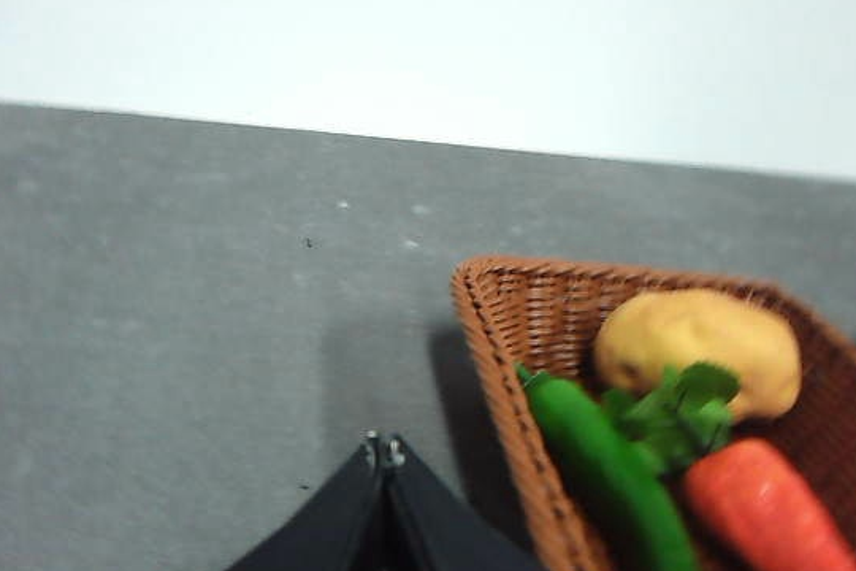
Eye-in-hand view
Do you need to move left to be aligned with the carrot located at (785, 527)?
nope
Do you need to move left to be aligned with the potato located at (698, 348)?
nope
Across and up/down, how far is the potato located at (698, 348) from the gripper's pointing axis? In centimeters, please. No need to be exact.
It's 14cm to the right and 6cm down in the gripper's frame.
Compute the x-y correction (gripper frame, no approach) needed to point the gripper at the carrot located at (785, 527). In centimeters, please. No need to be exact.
To center the carrot located at (785, 527) on the tool axis, the gripper moves 15cm to the right and 9cm down.
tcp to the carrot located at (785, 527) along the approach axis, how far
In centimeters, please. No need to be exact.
Roughly 11cm ahead of the tips.
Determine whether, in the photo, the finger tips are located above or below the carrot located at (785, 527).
The finger tips appear above the carrot located at (785, 527) in the photo.
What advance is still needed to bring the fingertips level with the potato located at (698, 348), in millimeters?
Still 188mm.
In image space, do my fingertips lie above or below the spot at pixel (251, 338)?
The fingertips appear below the spot at pixel (251, 338) in the picture.
